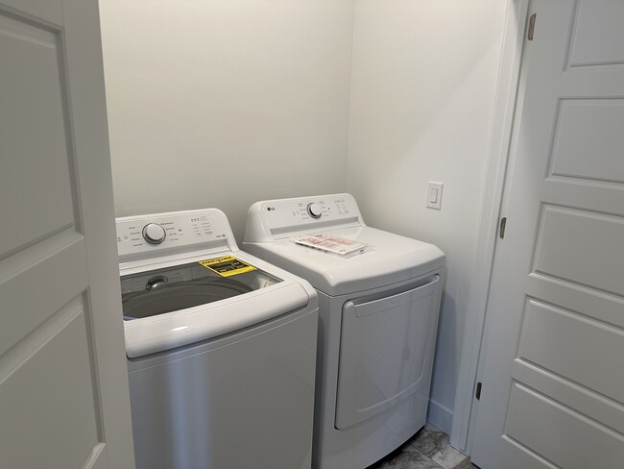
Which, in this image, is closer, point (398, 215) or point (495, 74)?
point (495, 74)

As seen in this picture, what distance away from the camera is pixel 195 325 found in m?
1.14

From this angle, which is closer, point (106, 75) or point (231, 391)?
point (231, 391)

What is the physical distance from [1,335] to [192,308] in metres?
0.70

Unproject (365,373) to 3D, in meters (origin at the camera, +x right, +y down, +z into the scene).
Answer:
(0.20, 0.53, 1.63)

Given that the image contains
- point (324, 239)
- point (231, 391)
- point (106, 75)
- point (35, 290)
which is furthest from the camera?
point (324, 239)

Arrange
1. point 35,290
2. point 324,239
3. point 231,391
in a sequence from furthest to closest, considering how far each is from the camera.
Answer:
point 324,239 > point 231,391 > point 35,290

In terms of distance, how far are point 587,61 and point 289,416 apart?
4.92ft

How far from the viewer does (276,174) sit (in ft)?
6.92

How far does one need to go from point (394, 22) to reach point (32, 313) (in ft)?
6.39

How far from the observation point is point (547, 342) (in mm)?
1579

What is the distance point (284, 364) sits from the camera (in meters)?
1.36

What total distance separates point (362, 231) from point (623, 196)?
1035 mm

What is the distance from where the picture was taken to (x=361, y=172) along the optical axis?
2305 millimetres

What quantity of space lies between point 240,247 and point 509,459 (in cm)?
145

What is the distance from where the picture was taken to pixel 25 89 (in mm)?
559

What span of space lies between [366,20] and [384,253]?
1.22 m

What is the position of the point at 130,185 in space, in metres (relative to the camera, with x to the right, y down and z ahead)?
(-0.72, -0.19, 1.70)

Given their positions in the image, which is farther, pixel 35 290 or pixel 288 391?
pixel 288 391

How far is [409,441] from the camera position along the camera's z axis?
2.03 metres

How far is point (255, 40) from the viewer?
1.90 meters

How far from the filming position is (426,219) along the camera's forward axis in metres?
2.00

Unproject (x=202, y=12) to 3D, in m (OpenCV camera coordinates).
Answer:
(-0.44, -0.89, 1.73)
